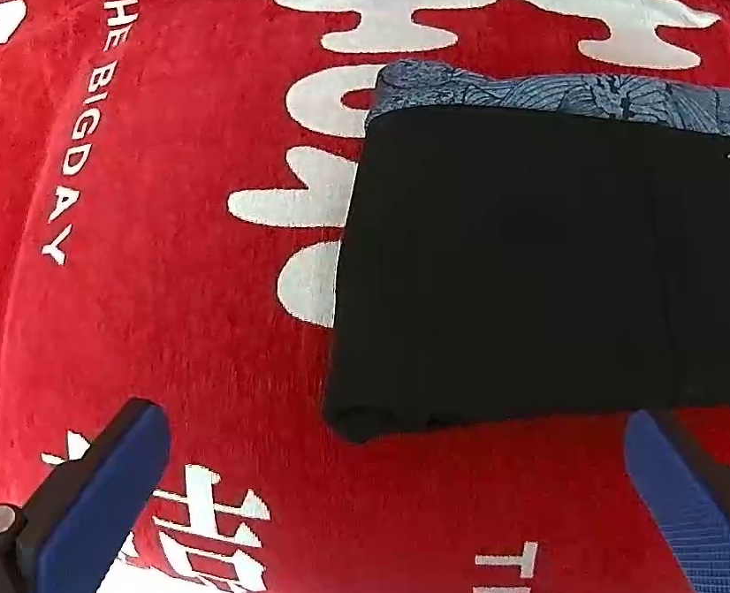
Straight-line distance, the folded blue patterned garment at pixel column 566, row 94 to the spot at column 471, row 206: 9.0 cm.
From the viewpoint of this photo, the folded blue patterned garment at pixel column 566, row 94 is 28.7 cm away.
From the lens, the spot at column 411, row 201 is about 30.7 cm away.
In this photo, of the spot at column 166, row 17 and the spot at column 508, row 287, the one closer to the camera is the spot at column 508, row 287.
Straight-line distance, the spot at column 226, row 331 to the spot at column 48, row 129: 28.5 cm.
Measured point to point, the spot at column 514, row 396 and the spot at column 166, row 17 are 42.6 cm apart.
